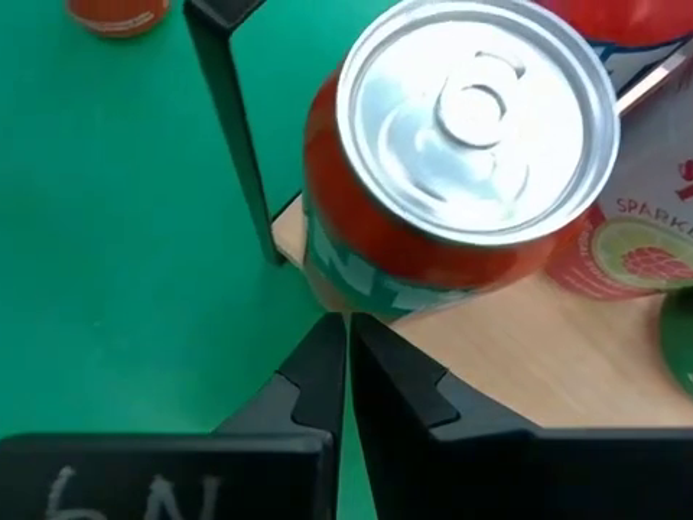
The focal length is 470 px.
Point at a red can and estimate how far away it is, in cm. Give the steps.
Position in the image: (455, 168)
Edge pixels: (305, 158), (614, 158)
Span in the image = 614 − 305 = 309 px
Real span ≈ 5.8 cm
Depth = focal length × real span / span in the image = 470 × 5.8 / 309 = 8.8 cm
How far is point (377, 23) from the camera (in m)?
0.085
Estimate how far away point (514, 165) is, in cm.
8.3
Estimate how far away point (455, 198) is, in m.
0.082
